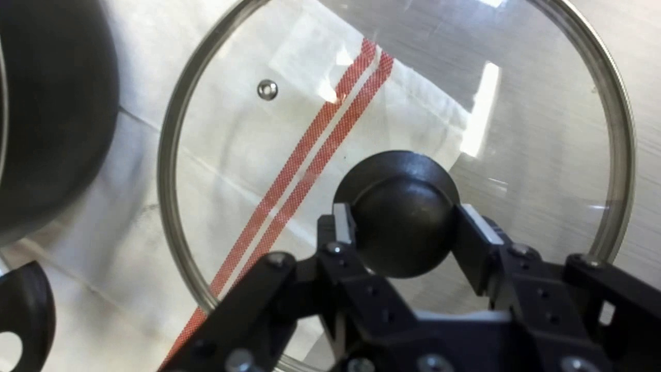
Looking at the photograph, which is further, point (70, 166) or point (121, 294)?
point (121, 294)

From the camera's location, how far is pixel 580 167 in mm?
247

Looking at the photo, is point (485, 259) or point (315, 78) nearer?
point (485, 259)

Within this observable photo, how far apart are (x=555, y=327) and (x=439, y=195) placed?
7.7cm

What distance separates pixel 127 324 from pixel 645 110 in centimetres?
40.4

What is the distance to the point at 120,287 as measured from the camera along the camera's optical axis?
1.004ft

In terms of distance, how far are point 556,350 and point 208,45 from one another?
0.620 feet

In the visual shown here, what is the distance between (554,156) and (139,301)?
0.327 m

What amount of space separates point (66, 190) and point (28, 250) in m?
0.130

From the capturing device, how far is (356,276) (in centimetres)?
10.4

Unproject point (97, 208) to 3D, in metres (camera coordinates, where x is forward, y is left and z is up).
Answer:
(0.290, 0.178, -0.016)

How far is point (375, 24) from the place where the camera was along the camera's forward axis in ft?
0.787

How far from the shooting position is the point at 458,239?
160mm

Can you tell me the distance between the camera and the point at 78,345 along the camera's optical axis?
12.79 inches

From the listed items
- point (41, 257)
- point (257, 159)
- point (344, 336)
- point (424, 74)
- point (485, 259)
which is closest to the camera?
point (344, 336)

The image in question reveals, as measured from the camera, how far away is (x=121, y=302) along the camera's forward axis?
0.309 meters

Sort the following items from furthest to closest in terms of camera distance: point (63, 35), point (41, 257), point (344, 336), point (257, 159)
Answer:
point (41, 257) > point (257, 159) > point (63, 35) > point (344, 336)

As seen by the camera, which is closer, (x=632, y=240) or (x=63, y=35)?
(x=63, y=35)

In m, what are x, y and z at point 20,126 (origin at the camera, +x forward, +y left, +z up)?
(0.174, 0.142, 0.028)

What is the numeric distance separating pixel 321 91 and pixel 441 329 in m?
0.192

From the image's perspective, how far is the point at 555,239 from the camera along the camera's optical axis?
26.0cm

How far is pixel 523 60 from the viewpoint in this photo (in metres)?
0.235

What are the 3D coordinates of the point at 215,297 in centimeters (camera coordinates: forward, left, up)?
(22.5, 6.8, -6.6)
